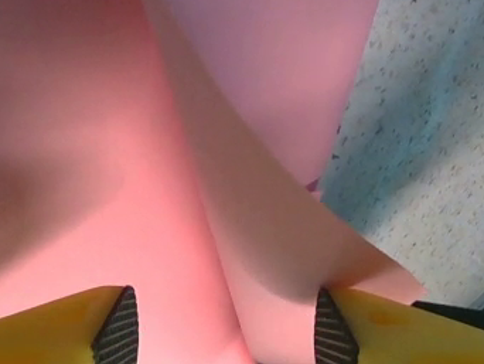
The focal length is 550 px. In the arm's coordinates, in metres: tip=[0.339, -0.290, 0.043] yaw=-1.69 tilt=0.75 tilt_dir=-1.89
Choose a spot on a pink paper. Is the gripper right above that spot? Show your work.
Pink paper: at (34, 126)
Spot straight below the gripper: (128, 219)
Offset right in the image ≈ -0.014 m
Offset up in the image ≈ 0.030 m
Image right, in the arm's axes = (cos(yaw), sin(yaw)) = (cos(-1.69), sin(-1.69)) = (-0.119, -0.993)
Image up, in the arm's axes = (-sin(yaw), cos(yaw)) = (0.993, -0.119)
Move = offset right * image right + offset up * image up = -0.014 * (-0.119, -0.993) + 0.030 * (0.993, -0.119) = (0.031, 0.010) m
Target = tip + move = (0.339, -0.290) + (0.031, 0.010) = (0.370, -0.280) m
Length of the move = sqrt(0.031^2 + 0.010^2) = 0.033 m
Lined up (within 0.02 m)? 0.033 >= 0.02, so no
